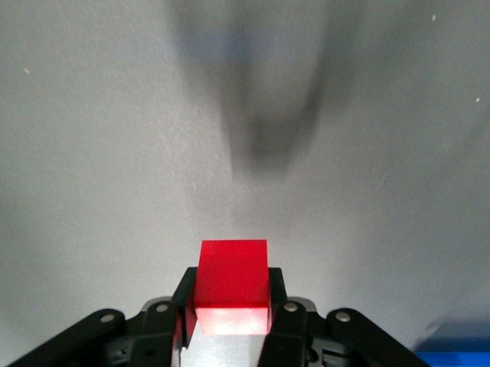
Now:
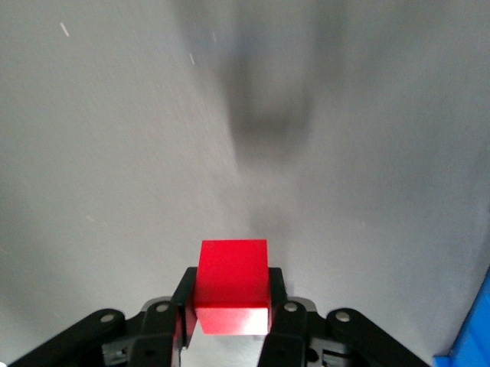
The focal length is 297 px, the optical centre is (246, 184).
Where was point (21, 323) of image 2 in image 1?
out of view
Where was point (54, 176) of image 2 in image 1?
hidden
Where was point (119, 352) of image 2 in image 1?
on the gripper
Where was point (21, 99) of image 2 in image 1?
hidden
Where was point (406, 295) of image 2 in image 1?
out of view
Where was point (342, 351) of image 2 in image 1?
on the gripper
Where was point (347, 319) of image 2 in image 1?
on the gripper
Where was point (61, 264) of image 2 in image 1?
out of view
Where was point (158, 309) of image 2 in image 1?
on the gripper
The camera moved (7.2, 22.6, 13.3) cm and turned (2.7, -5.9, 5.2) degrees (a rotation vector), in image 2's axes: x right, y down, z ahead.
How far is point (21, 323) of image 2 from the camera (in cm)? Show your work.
Match in image 1: out of view, so can't triangulate
Estimated depth ~ 35.4 cm
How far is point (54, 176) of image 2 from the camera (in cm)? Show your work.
Match in image 1: hidden, so can't triangulate
Estimated depth ~ 22.2 cm
